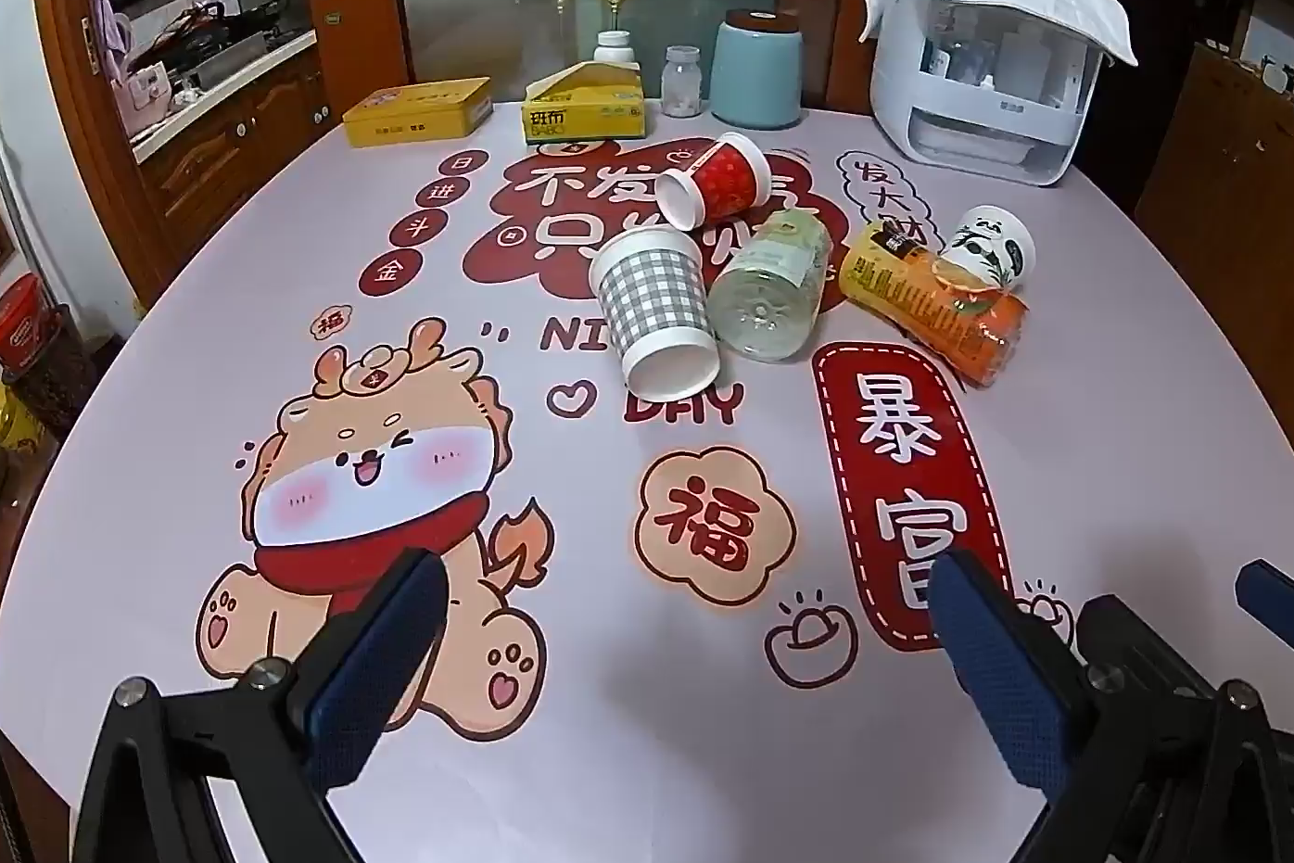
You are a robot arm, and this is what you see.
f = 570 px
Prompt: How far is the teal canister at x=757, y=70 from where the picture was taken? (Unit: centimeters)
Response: The teal canister at x=757, y=70 sits about 57.0cm away.

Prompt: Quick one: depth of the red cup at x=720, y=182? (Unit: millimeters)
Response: 429mm.

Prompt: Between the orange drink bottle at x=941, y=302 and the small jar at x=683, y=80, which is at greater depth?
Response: The small jar sits farther back.

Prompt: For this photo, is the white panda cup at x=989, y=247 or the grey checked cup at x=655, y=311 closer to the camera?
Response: Closer: the grey checked cup

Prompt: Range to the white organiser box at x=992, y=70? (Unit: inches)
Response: Depth: 20.0in.

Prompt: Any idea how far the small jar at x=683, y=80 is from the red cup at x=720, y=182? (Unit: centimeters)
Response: Roughly 27.8cm in a straight line.

